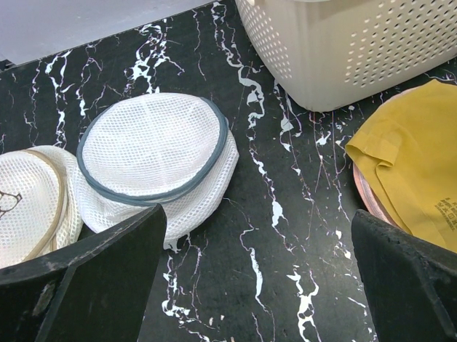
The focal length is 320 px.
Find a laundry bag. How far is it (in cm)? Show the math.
Pixel: (158, 154)
Endpoints: (78, 150), (228, 182)
Apparent size = √((228 − 78)² + (182 − 150)²) = 153 px
Actual size ≈ 16.9 cm
Distance from the camera = focal length × actual size ÷ apparent size = 320 × 16.9 ÷ 153 = 35.3 cm
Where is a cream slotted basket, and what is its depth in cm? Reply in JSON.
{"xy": [342, 49], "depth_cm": 27.5}
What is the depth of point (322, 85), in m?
0.318
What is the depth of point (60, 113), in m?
0.452
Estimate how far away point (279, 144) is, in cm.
37.2
